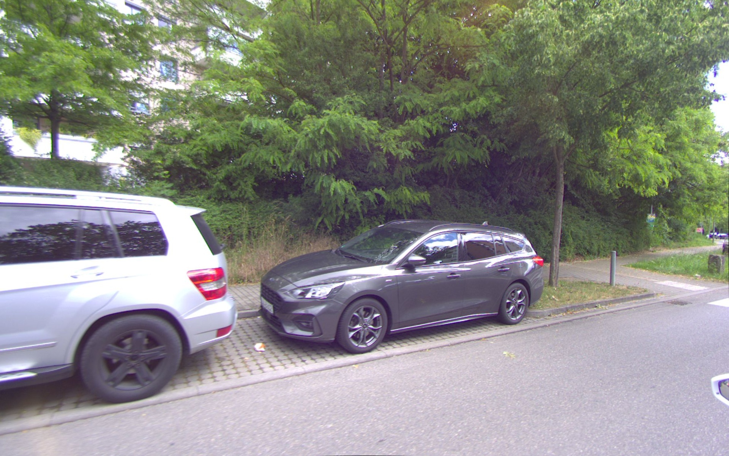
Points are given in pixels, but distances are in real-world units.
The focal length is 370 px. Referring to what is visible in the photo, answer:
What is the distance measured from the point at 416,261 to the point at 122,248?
311 centimetres

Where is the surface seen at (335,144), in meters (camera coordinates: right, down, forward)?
(-0.68, -1.77, 7.99)

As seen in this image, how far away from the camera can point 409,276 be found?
464 cm

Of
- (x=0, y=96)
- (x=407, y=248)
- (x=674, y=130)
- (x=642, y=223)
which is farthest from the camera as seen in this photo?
(x=642, y=223)

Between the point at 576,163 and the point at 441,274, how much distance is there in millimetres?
7289

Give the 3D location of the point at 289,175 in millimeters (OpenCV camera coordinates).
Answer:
(-2210, -1494, 10563)

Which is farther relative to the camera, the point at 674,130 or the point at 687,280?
the point at 674,130

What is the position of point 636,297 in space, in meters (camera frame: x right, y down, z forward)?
(5.56, 1.33, 7.72)

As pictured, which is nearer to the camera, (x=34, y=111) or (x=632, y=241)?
(x=34, y=111)

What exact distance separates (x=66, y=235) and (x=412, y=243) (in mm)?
3460

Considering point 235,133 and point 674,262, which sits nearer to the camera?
point 235,133

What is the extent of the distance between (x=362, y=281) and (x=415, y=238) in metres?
1.00

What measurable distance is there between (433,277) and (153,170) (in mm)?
6143

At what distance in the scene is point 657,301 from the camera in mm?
7660

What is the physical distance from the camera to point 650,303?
744cm

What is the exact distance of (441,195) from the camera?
35.8 ft

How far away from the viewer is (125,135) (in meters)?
7.52

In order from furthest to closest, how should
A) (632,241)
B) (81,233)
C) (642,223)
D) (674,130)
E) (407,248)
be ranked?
(642,223) → (632,241) → (674,130) → (407,248) → (81,233)

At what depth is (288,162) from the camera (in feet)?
25.2

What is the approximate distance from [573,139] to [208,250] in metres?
6.49

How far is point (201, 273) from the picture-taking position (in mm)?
3414

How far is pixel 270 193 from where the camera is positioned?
34.6 ft

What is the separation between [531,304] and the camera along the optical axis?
6382 millimetres
